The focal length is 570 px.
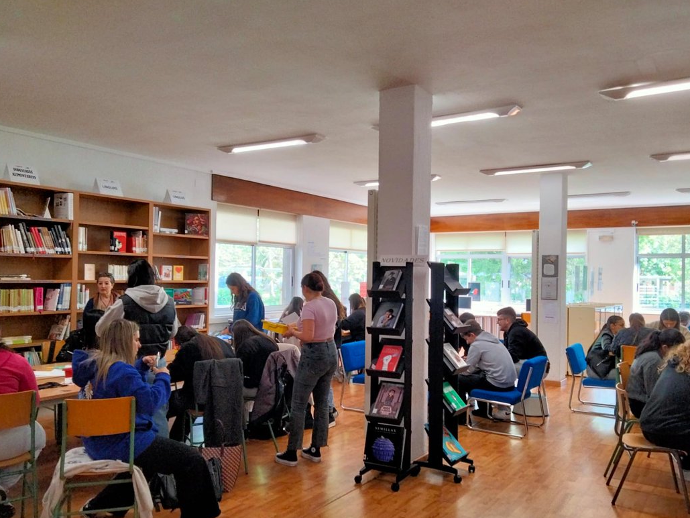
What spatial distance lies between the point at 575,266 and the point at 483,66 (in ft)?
28.1

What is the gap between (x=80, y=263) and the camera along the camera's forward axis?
21.7ft

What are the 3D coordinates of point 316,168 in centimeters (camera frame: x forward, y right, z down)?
(795, -39, -126)

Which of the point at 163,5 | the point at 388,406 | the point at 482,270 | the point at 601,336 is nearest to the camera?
the point at 163,5

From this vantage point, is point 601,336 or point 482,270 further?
point 482,270

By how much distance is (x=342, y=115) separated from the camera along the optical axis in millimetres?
5260

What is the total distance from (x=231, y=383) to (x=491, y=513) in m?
1.92

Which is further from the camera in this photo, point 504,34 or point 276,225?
point 276,225

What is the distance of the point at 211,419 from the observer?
12.7ft

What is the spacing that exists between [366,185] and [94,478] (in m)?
6.71

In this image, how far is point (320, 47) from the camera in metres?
3.72

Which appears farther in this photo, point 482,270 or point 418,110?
point 482,270

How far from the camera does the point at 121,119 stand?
562cm

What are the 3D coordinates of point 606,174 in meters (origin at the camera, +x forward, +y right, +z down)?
(7.86, 3.65, -1.17)

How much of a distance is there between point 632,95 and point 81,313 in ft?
19.1

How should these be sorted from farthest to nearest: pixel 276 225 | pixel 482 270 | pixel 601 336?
pixel 482 270
pixel 276 225
pixel 601 336

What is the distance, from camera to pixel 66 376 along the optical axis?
4.20 m

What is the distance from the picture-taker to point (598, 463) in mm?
4562

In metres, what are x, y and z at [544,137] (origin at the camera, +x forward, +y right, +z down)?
(5.93, 2.09, -1.27)

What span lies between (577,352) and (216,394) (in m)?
4.05

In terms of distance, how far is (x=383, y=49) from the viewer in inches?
146

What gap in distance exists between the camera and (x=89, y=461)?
302 centimetres

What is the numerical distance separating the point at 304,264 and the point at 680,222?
704 centimetres
